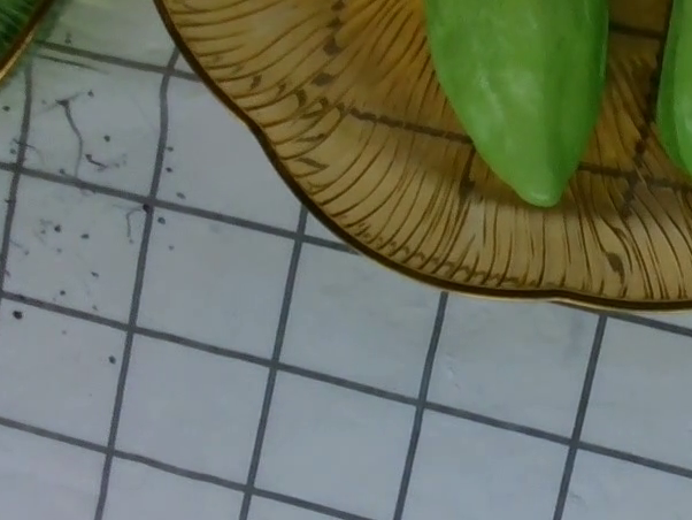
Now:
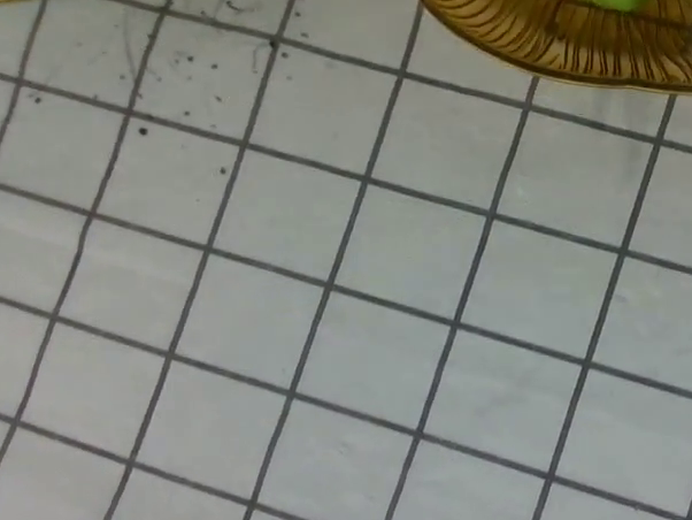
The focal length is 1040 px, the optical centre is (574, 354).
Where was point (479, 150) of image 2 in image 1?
[399, 325]
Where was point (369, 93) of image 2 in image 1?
[265, 261]
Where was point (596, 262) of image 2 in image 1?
[544, 456]
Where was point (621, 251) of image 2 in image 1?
[572, 443]
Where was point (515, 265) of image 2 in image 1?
[454, 460]
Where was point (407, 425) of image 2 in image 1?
out of view
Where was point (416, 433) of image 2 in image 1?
out of view
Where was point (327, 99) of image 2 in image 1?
[218, 272]
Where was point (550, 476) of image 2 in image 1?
out of view
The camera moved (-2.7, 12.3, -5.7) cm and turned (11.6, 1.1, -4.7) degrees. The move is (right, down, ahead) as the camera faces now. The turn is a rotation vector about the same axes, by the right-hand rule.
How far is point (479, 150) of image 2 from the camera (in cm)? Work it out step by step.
Match in image 1: (399, 325)
Lens distortion: small
Without the rotation = (399, 325) rotated by (-11.6, -1.1, 4.7) degrees = (370, 522)
Parallax in y = 522 − 150 = 372 px
Pixels from centre = 522 − 354 = 168 px
Depth = (focal length × move down − pixels from centre × move ahead) ÷ parallax = (1040 × 12.3 − 168 × (-5.7)) ÷ 372 = (12792 − (-957.6)) ÷ 372 = 13749.6 ÷ 372 = 37.0 cm
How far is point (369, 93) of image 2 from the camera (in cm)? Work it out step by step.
Match in image 1: (265, 261)
Lens distortion: small
Without the rotation = (265, 261) rotated by (-11.6, -1.1, 4.7) degrees = (243, 446)
Parallax in y = 446 − 93 = 353 px
Pixels from centre = 446 − 354 = 92 px
Depth = (focal length × move down − pixels from centre × move ahead) ÷ parallax = (1040 × 12.3 − 92 × (-5.7)) ÷ 353 = (12792 − (-524.4)) ÷ 353 = 13316.4 ÷ 353 = 37.7 cm
